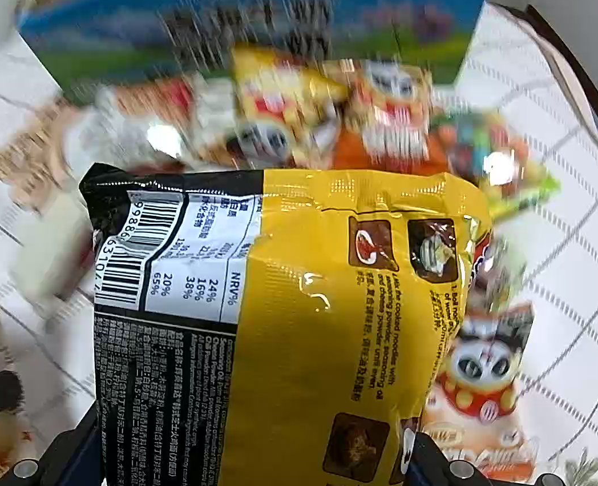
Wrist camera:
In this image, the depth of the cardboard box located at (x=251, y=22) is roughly 19.7 centimeters.
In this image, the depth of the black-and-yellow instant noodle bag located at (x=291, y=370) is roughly 7.1 centimeters.
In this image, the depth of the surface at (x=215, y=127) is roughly 21.2 centimeters.
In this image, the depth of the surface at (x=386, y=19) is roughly 19.6 centimeters.
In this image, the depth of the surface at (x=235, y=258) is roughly 7.6 centimeters.
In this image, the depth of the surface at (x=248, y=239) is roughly 8.0 centimeters.
